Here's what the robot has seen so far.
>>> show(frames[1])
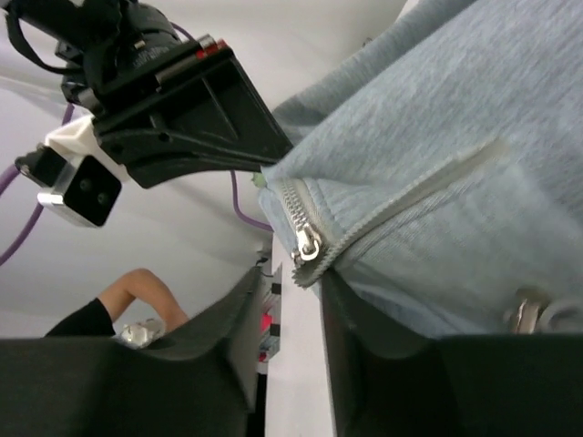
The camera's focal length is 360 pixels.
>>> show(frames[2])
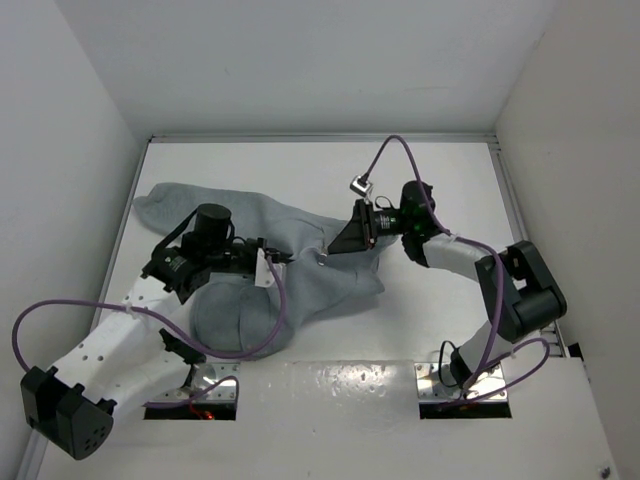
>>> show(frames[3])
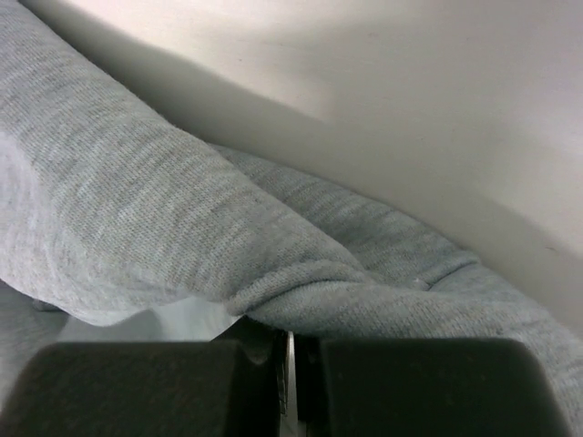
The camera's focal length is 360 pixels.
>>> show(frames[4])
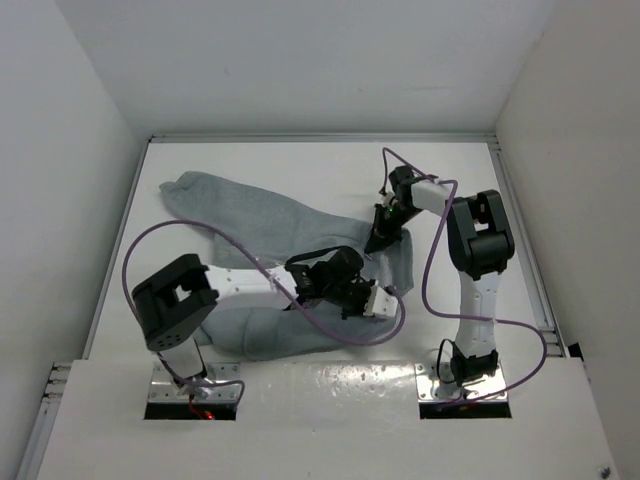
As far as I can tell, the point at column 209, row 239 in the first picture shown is 1.34 metres from the camera.
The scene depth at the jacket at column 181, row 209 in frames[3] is 0.10 metres.
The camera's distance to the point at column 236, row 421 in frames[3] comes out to 0.03 metres.
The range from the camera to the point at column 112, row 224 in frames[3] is 0.10 metres.
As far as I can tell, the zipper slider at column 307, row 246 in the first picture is 0.15 metres from the camera.
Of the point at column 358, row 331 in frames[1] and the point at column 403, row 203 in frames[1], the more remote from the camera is the point at column 403, row 203 in frames[1].
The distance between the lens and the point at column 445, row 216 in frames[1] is 0.14 metres.
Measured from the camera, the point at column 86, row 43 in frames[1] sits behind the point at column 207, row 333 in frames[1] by 0.17 metres.
